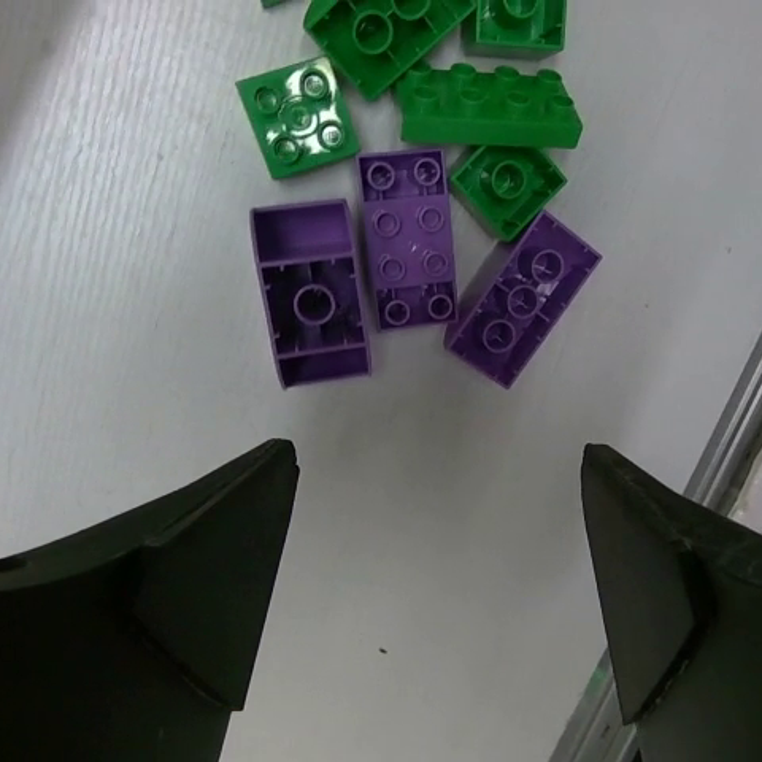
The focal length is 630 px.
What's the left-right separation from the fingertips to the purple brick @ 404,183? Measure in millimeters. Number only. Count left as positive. 15
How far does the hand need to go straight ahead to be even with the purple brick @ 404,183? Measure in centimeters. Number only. 11.5
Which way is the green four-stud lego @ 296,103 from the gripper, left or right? left
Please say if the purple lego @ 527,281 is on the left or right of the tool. right
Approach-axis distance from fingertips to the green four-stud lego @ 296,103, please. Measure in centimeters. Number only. 11.8
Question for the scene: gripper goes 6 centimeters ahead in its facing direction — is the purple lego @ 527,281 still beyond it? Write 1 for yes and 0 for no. 1
